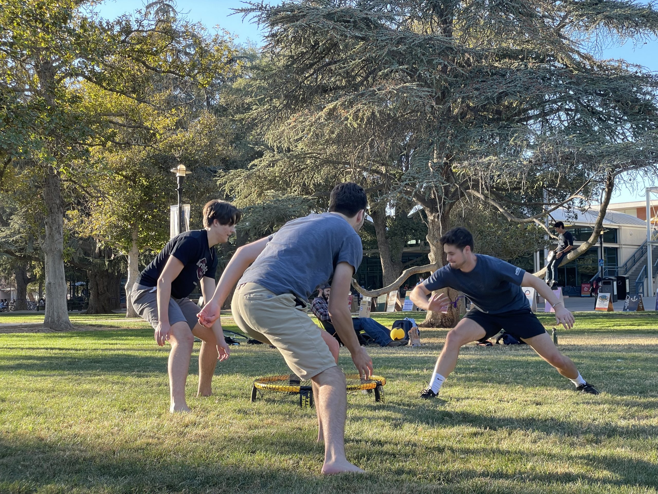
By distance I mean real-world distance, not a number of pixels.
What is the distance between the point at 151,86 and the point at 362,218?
1617cm

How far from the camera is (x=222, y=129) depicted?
25.9 meters

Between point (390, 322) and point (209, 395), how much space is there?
45.0ft

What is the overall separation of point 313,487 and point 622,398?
399cm

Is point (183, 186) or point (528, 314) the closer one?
point (528, 314)

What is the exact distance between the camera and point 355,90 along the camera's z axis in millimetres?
16828

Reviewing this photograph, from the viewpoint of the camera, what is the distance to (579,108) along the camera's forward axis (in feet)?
50.1

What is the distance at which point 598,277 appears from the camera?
31328 mm

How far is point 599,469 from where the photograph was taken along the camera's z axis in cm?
377

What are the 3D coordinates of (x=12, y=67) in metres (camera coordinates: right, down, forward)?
(-7.57, -4.29, 15.25)

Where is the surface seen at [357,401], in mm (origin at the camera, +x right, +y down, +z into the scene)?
(273, 1469, 6062)

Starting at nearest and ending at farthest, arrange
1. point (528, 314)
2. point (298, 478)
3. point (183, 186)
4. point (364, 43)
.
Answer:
point (298, 478), point (528, 314), point (364, 43), point (183, 186)

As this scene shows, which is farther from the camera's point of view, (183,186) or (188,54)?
(183,186)

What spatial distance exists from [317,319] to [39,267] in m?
27.1

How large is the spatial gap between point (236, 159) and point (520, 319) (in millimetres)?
24402

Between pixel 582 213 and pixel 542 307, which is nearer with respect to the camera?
pixel 582 213

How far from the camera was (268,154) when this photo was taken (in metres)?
18.7

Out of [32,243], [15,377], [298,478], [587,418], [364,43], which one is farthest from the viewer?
[32,243]

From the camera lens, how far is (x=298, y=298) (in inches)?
153

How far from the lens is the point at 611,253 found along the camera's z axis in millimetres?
45281

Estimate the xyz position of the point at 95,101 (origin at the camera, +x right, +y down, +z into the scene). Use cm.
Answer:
(-724, -449, 1972)

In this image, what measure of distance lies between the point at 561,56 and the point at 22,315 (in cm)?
3095

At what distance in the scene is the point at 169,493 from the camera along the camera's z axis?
11.0 feet
